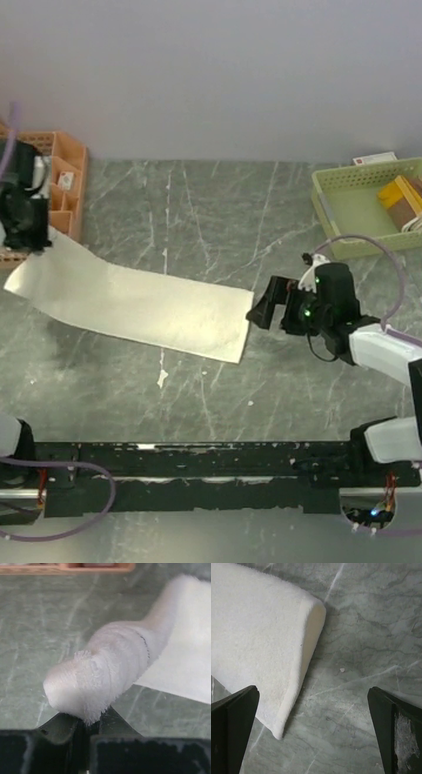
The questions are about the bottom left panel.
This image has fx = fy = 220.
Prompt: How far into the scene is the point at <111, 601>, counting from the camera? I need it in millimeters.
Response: Roughly 298 mm

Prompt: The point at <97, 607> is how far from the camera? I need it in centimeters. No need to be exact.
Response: Roughly 30 cm

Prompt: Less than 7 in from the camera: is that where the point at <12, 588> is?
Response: No

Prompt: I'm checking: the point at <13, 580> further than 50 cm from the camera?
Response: No

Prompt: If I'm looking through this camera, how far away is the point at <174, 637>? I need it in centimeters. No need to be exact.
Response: Roughly 31 cm

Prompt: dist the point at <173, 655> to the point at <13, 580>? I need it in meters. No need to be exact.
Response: Roughly 0.25 m

